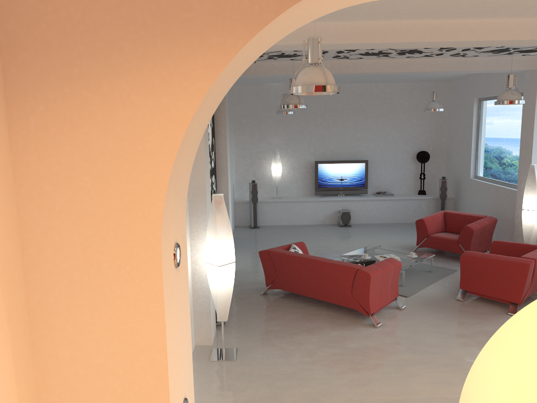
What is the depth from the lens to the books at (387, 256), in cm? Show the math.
Edges: (374, 257), (400, 257)
Real size across the view ≈ 42.5 cm
Apparent size = 400 - 374 = 26 px
Focal length ≈ 470 px
Distance from the camera = focal length · real size / apparent size = 470 · 42.5 / 26 = 768.3 cm
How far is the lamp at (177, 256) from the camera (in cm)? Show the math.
Edges: (177, 242), (177, 267)
Real size across the view ≈ 10.3 cm
Apparent size = 267 - 242 = 25 px
Distance from the camera = focal length · real size / apparent size = 470 · 10.3 / 25 = 193.6 cm
